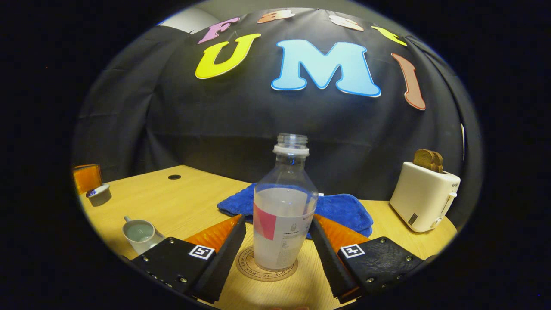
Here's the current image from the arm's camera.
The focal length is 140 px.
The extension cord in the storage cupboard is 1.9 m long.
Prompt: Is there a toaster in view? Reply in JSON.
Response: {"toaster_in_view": true}

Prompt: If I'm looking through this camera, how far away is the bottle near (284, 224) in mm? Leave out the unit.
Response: 99

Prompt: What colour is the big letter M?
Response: Light blue

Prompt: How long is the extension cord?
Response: 1.9 m

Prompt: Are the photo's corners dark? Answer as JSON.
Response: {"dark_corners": true}

